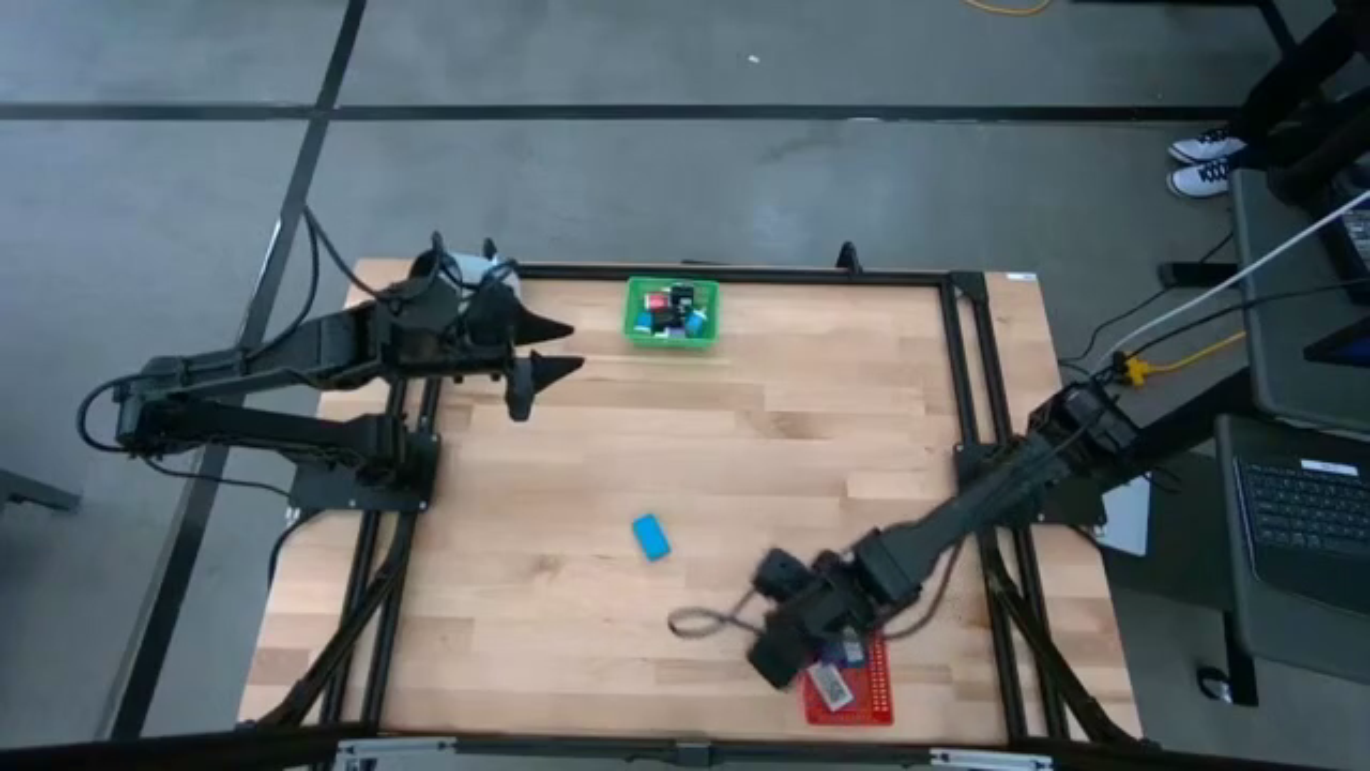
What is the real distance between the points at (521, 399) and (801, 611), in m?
0.357
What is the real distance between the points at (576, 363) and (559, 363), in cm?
2.5
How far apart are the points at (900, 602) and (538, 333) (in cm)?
49.7
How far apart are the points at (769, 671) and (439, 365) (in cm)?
49.2
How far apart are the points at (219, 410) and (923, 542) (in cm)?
79.2
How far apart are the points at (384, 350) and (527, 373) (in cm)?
14.0
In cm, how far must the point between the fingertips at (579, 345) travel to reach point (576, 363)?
3.6
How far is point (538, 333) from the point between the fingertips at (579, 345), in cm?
5.2
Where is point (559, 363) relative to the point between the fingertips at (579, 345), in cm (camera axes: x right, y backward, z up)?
-1.4, 4.8, -2.2
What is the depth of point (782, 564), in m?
0.811
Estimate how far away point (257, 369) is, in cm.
68.0
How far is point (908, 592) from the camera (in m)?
0.661
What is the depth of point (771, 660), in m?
0.761
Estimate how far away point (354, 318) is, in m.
0.696
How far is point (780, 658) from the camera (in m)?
0.766
